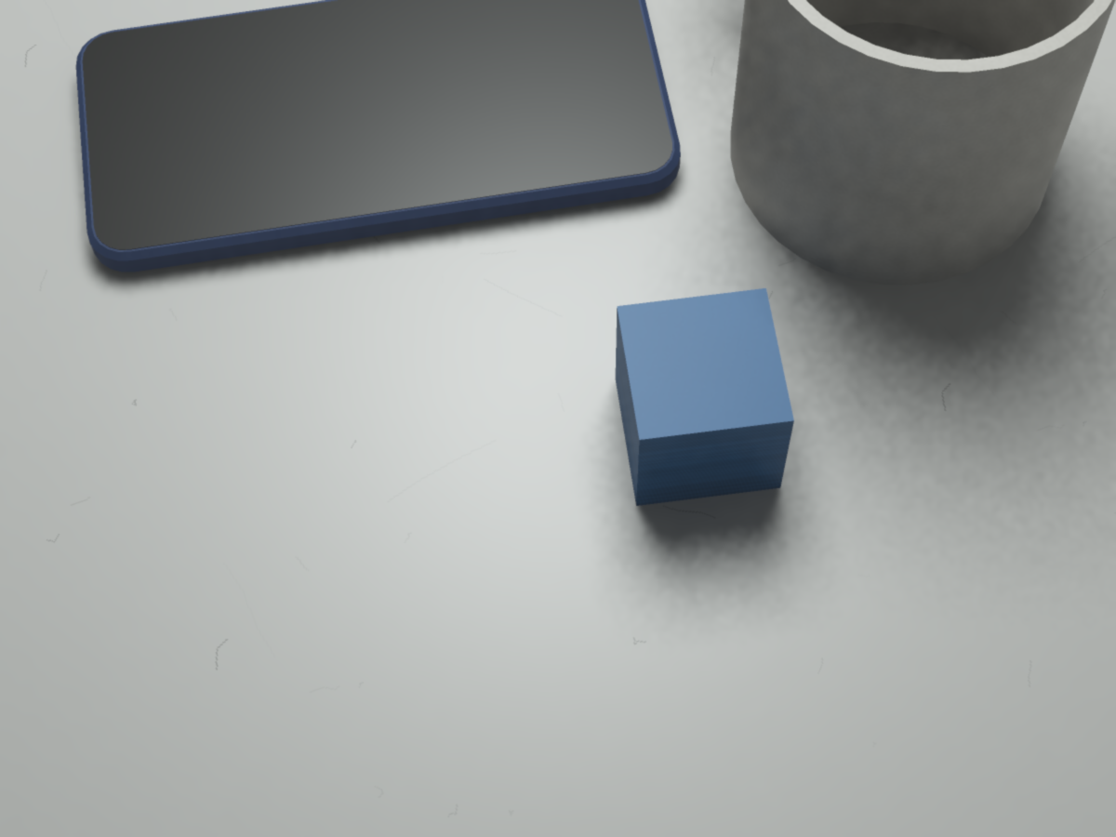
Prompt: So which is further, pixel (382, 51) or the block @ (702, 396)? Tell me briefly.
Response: Seen from the camera, of pixel (382, 51) and the block @ (702, 396) the further one is pixel (382, 51).

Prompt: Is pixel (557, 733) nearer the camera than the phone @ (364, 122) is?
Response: yes

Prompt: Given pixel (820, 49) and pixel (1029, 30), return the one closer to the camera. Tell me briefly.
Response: Out of pixel (820, 49) and pixel (1029, 30), closest to the camera is pixel (820, 49).

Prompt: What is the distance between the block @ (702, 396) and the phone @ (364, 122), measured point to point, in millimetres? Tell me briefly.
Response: Between the block @ (702, 396) and the phone @ (364, 122), the distance is 120 millimetres.

